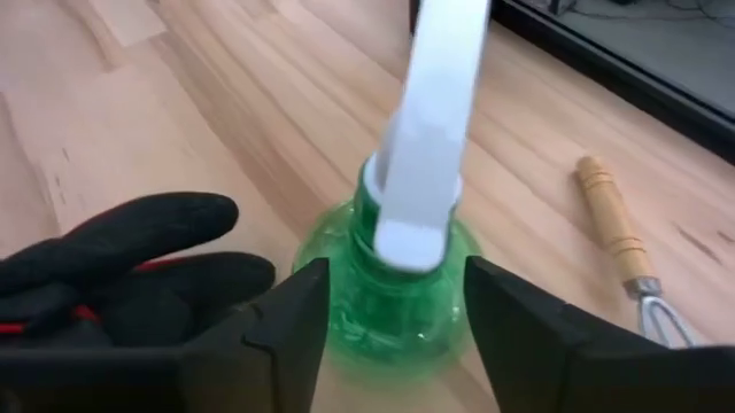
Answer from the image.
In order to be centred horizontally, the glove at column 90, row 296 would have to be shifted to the right.
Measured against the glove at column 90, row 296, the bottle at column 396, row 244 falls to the right in the image.
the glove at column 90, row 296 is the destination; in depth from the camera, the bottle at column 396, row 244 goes farther
